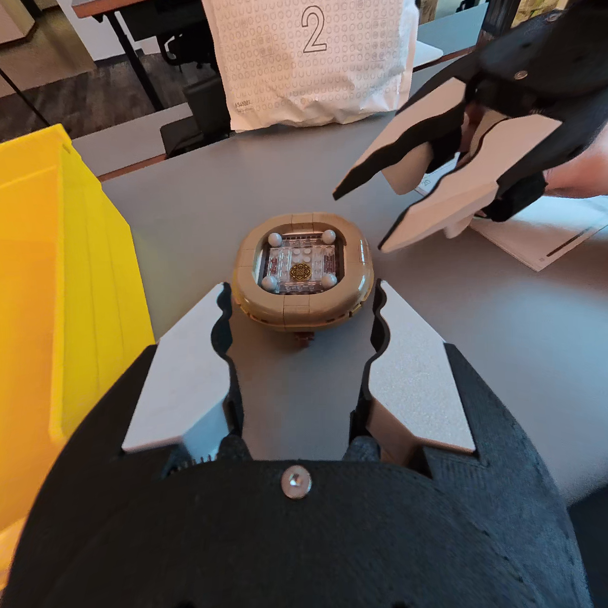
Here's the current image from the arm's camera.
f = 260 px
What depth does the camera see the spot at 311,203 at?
approximately 28.4 centimeters

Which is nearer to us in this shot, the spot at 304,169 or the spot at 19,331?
the spot at 19,331

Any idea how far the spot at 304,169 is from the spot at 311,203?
approximately 6.5 centimeters

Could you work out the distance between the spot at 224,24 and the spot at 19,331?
approximately 39.9 centimeters

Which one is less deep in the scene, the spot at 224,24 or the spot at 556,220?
the spot at 556,220

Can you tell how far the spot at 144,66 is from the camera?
approximately 292.6 centimeters

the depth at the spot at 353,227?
approximately 18.4 centimeters

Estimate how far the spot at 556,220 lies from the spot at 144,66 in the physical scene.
approximately 430.5 centimeters

